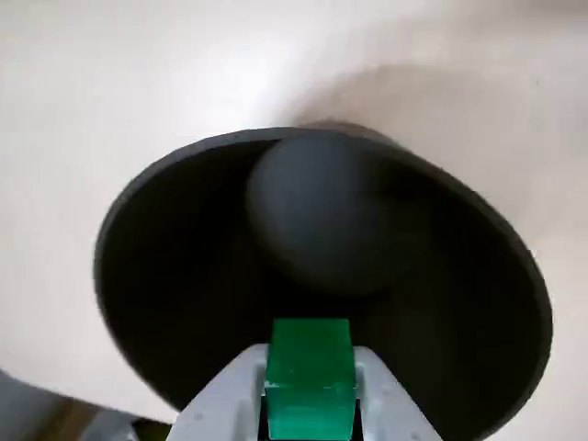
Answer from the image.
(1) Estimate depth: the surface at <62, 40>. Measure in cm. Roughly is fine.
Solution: 17
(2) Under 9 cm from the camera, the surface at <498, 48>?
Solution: no
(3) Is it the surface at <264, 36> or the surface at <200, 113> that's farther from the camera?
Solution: surface at <200, 113>
